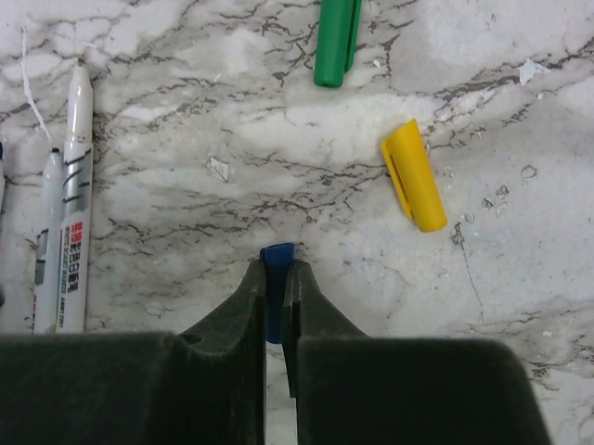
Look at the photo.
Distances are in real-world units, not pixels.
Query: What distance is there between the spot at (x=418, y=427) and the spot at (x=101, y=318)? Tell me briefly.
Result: approx 16.7 centimeters
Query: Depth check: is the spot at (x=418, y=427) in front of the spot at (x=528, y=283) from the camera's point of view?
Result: yes
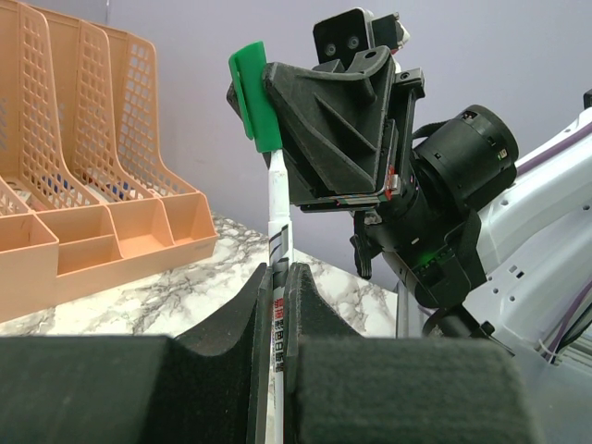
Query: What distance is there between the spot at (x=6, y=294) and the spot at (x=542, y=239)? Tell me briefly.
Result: approx 54.8 centimeters
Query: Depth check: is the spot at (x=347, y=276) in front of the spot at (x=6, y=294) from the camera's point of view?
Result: no
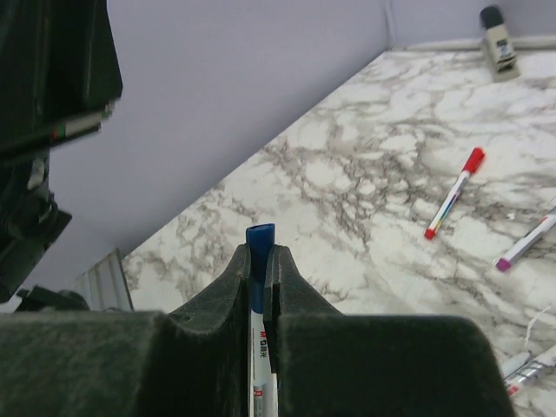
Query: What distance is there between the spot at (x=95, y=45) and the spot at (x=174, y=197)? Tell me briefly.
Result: approx 56.1 centimeters
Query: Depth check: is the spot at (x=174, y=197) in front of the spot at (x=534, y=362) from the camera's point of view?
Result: no
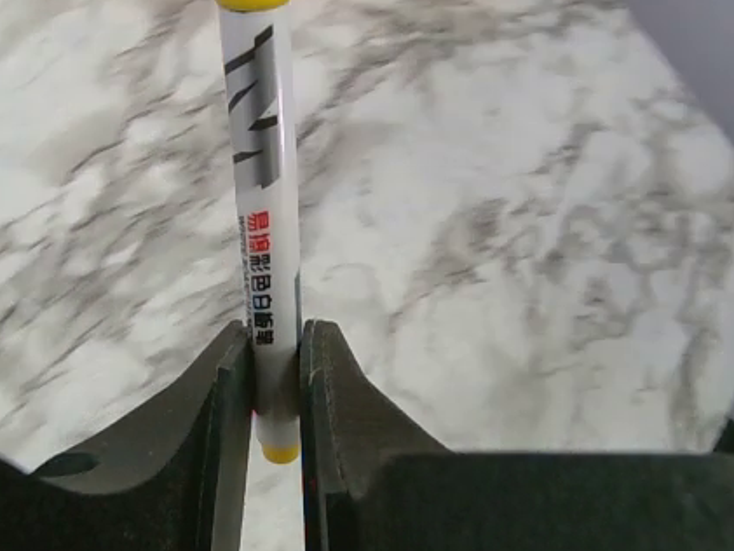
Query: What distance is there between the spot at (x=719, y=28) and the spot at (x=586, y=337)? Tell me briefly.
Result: approx 35.5 centimeters
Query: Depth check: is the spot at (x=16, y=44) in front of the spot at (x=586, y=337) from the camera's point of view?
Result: yes
